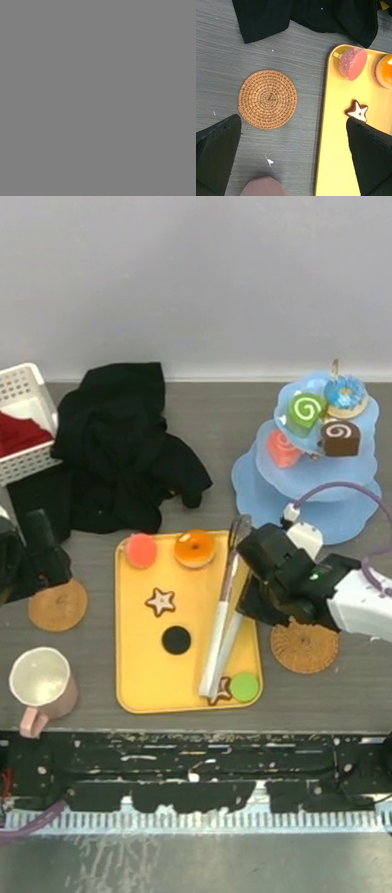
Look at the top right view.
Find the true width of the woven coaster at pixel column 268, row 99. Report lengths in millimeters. 97
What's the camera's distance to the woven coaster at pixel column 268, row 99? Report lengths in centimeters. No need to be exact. 29
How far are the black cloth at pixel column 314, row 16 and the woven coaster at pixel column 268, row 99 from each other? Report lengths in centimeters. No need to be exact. 16
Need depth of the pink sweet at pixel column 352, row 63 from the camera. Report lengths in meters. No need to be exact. 0.28
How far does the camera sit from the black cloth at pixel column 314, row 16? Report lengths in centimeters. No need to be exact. 29
